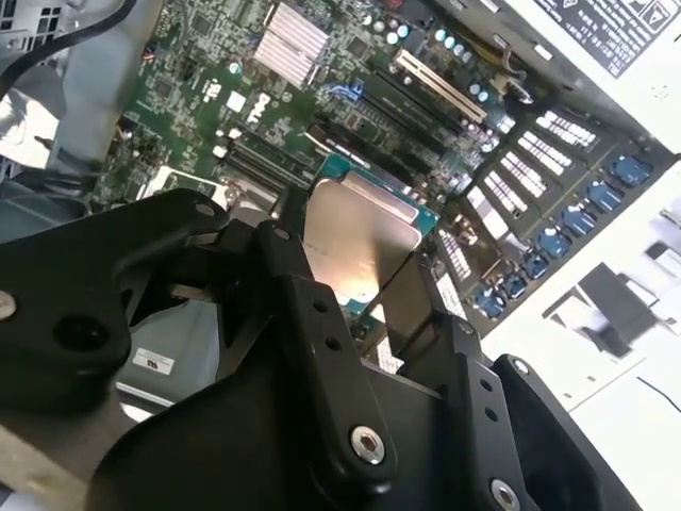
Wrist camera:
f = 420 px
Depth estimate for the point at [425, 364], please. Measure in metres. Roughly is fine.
Roughly 0.11 metres from the viewpoint.

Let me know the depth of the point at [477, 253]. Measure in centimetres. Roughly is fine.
33 centimetres.

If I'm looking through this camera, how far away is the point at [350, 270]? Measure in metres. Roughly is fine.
Maybe 0.15 metres.

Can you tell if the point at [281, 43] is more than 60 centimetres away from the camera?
no

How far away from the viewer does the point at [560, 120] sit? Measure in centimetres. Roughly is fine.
Around 31 centimetres.

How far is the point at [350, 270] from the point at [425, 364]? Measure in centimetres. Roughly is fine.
About 5 centimetres.

